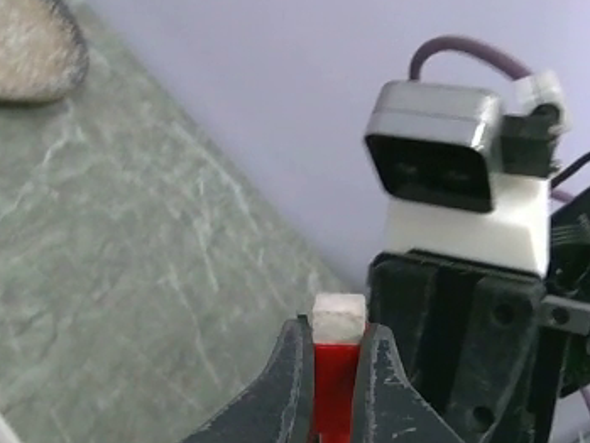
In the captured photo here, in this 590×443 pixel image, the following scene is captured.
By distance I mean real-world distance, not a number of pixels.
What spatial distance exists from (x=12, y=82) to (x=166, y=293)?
0.220 m

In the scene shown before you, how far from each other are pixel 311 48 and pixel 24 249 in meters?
0.405

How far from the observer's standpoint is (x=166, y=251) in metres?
0.595

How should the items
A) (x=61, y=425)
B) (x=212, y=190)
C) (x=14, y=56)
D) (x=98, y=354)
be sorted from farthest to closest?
(x=212, y=190)
(x=14, y=56)
(x=98, y=354)
(x=61, y=425)

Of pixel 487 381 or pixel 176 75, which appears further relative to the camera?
pixel 176 75

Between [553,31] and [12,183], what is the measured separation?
1.729ft

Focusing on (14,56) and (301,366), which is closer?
(301,366)

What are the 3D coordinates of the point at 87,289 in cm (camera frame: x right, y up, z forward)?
(-15.1, -5.1, 50.4)

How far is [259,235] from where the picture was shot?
71.7 centimetres

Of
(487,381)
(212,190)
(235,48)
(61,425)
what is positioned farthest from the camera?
(235,48)

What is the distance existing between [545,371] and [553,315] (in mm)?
23

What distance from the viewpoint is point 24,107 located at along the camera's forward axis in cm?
59.5

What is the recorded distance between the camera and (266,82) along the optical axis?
792 mm

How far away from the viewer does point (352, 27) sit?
2.424 ft

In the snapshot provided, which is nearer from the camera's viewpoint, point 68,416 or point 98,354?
point 68,416

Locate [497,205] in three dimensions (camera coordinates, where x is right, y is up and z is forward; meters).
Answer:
(0.069, 0.006, 0.219)

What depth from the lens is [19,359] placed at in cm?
42.9

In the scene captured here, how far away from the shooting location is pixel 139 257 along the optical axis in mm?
564

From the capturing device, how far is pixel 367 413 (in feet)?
0.299

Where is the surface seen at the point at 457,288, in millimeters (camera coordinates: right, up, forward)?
(54, -22, 216)

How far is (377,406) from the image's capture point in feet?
0.307

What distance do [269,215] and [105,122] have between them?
0.655 feet

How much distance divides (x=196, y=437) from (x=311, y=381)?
25 mm
